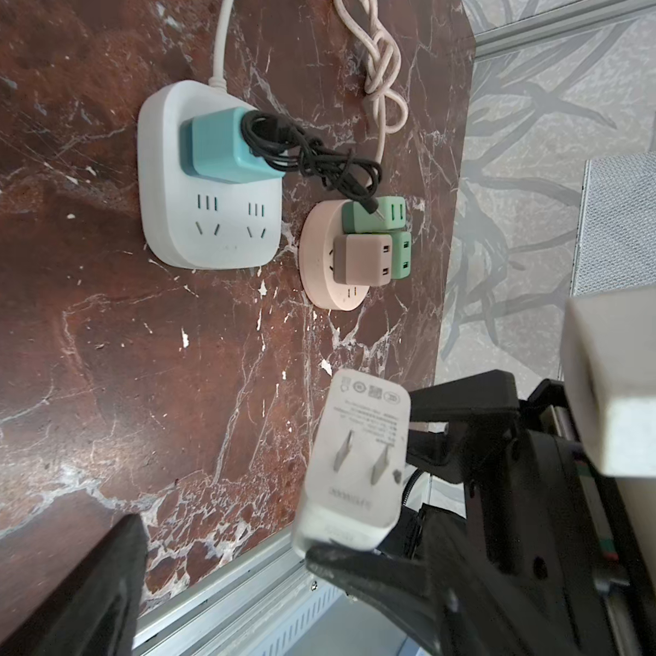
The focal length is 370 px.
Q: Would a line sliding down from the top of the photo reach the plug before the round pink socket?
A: no
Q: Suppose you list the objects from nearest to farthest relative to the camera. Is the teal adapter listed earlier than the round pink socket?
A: yes
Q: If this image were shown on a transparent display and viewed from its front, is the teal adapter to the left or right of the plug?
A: left
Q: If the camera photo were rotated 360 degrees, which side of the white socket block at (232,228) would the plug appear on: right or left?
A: right
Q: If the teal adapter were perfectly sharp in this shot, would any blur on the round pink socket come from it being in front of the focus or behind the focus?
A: behind the focus
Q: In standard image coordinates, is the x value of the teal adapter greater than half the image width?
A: no
